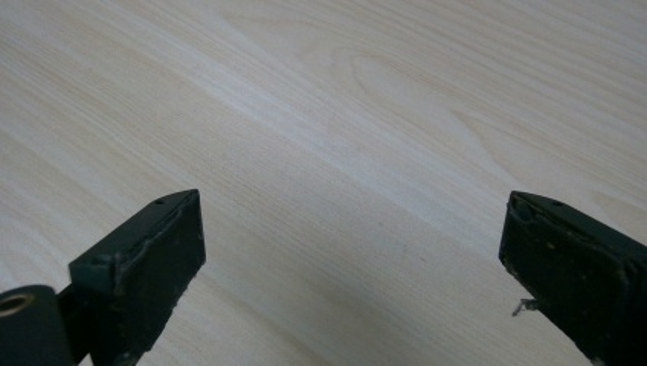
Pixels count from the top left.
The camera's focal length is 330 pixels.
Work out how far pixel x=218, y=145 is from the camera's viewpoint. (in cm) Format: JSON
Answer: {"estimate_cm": 18.0}
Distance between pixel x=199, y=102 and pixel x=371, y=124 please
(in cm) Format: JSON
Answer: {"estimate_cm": 10.0}
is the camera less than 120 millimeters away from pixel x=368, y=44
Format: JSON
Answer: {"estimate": false}
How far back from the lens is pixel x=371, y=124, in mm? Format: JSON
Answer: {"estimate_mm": 189}
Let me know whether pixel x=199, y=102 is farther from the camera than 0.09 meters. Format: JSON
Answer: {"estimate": true}
